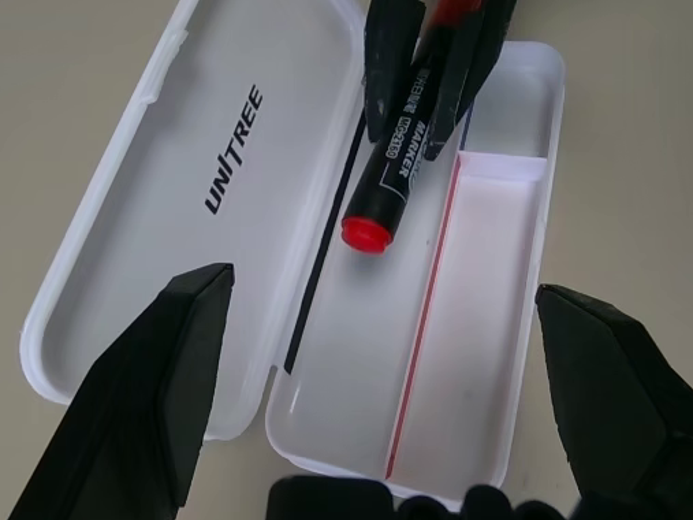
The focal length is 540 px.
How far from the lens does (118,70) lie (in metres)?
0.317

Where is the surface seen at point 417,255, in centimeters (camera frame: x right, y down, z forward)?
(2.9, -0.2, 21.9)

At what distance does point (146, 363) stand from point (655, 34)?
0.260 meters

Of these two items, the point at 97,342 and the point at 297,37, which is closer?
the point at 97,342

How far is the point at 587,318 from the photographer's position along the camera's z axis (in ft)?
0.318

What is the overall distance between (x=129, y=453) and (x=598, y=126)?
0.730 ft

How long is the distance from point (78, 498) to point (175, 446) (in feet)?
0.068

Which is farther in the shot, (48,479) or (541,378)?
(541,378)

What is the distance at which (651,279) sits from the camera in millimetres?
197

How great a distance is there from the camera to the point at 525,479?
0.177 meters

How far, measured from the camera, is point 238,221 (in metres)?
0.198

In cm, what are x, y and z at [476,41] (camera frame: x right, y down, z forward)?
(4.5, -7.5, 18.7)

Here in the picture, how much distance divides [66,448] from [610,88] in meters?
0.246

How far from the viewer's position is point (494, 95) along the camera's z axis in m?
0.246

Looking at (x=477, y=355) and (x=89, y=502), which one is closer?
(x=89, y=502)

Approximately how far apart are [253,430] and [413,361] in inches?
2.61

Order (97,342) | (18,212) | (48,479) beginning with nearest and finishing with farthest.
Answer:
(48,479) < (97,342) < (18,212)

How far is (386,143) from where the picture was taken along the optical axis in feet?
0.653

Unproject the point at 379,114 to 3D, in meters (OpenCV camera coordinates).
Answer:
(0.012, -0.054, 0.200)

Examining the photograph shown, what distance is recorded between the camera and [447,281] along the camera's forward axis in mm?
212

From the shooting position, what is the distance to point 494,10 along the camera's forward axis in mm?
185

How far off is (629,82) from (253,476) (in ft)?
0.742

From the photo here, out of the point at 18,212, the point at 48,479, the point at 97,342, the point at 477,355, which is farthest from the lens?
the point at 18,212
